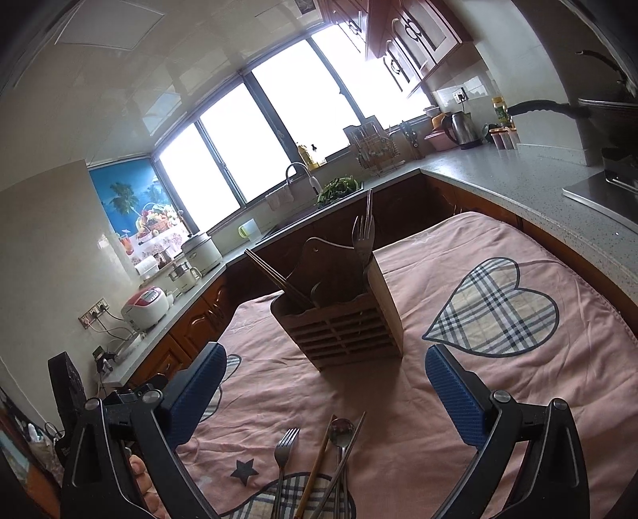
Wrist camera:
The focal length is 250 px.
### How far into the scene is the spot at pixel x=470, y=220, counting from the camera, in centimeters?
Roughly 51.5 cm.

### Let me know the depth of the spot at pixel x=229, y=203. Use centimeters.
Roughly 225.7 cm.

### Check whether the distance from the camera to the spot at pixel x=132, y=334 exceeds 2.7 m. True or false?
False.

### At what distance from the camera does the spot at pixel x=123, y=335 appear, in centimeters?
Roughly 115.3 cm.

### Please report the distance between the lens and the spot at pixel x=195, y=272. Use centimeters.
Roughly 164.4 cm.

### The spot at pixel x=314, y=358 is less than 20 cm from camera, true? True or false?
False.

